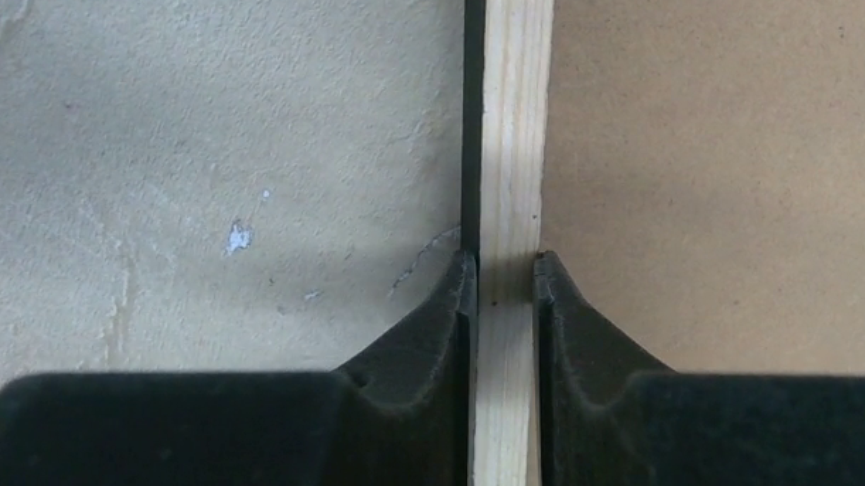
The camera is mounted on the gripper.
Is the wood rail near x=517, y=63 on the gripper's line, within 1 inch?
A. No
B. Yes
A
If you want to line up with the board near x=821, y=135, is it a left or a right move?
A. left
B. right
B
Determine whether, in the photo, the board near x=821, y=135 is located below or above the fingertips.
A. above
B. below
A
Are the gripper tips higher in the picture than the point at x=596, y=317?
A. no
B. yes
B
